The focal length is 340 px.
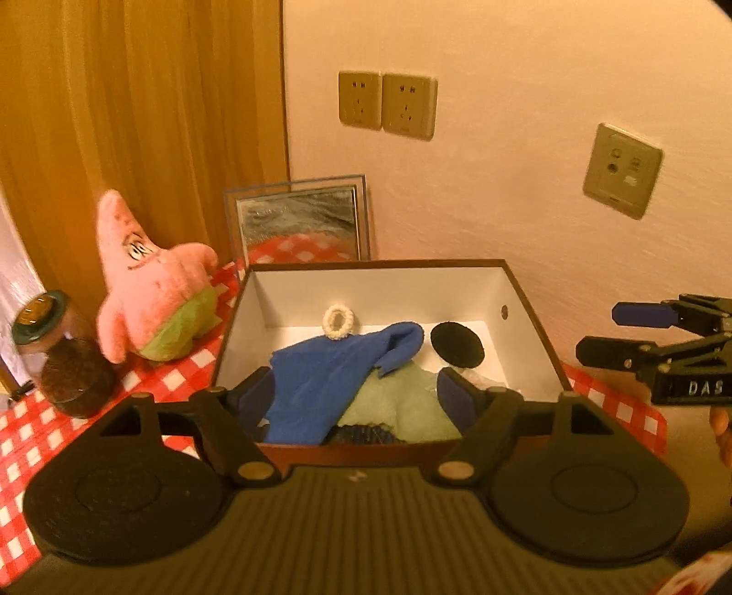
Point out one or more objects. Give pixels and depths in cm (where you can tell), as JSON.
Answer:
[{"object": "dark jar", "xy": [65, 357]}, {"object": "box", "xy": [531, 315], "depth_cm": 35.8}, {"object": "pale green cloth", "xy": [403, 402], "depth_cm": 35.1}, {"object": "blue cloth", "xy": [338, 365], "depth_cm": 36.8}]

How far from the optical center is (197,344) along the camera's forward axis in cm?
46.6

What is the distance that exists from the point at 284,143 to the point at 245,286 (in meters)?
0.349

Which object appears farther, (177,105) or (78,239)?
(177,105)

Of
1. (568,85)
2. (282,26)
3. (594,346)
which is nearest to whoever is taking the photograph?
(594,346)

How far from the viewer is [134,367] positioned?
16.73 inches

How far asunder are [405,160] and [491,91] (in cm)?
17.3

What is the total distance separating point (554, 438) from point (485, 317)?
451 millimetres

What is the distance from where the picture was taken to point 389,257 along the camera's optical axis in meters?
0.600

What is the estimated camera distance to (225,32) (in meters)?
0.398

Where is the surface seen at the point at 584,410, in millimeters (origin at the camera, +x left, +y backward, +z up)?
(-64, -76, -34)

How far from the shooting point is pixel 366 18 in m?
0.379

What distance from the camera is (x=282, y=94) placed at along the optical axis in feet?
1.808

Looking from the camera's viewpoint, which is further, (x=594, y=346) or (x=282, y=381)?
(x=282, y=381)

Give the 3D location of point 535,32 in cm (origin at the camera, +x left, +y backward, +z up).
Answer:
(-20.3, -26.1, 29.2)

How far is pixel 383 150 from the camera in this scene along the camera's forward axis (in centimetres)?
49.3

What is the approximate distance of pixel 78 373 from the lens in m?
0.335

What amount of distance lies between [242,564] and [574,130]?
1.421 ft
